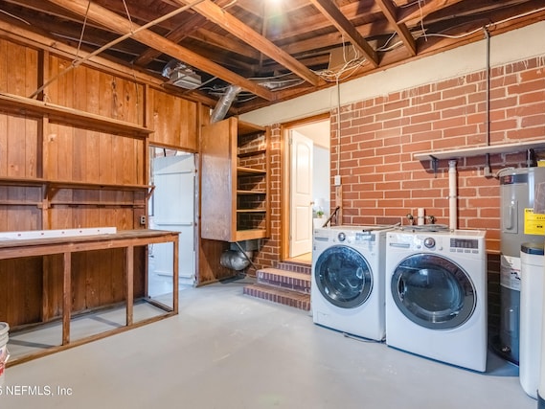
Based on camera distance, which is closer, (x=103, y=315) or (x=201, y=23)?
(x=201, y=23)

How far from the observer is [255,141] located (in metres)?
4.62

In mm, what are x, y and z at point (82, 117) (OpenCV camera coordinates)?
(-1903, -874, 3012)

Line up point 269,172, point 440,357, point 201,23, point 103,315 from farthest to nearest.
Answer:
1. point 269,172
2. point 103,315
3. point 201,23
4. point 440,357

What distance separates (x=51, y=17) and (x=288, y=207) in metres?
3.31

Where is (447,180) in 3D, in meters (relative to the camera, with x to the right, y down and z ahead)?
(1.69, -0.23, 2.87)

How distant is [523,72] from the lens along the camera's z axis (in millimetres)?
2515

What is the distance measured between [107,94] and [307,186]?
115 inches

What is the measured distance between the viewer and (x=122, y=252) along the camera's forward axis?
3534 mm

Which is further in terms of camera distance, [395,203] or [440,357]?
[395,203]

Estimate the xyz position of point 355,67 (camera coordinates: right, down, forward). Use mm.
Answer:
(960, -1574, 3435)

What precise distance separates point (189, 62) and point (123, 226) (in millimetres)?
1985

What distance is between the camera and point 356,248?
2588 millimetres

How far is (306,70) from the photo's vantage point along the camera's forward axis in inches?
136

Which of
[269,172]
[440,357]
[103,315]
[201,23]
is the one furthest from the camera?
[269,172]

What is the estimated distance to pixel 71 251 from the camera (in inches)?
94.8

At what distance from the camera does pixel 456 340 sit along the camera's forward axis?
6.84ft

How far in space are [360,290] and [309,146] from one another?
281cm

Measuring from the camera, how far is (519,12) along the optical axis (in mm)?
2500

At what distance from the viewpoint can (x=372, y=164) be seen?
3.38 m

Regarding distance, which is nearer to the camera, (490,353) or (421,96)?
(490,353)

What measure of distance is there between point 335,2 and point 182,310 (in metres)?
3.39

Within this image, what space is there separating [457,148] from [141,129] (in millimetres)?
3301
